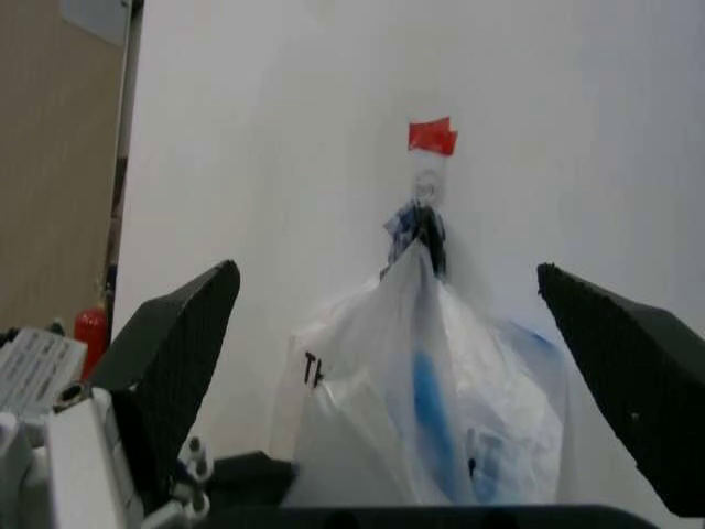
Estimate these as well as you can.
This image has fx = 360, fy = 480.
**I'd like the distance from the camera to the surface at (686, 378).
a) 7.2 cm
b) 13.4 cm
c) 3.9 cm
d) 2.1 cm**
a) 7.2 cm

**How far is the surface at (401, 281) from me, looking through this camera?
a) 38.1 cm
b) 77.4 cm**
a) 38.1 cm

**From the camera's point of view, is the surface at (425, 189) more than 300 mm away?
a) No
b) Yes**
b) Yes

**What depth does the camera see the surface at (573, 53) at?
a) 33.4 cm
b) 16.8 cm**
a) 33.4 cm

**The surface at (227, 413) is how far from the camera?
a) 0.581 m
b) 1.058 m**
a) 0.581 m

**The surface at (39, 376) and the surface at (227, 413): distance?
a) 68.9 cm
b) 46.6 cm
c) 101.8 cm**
b) 46.6 cm

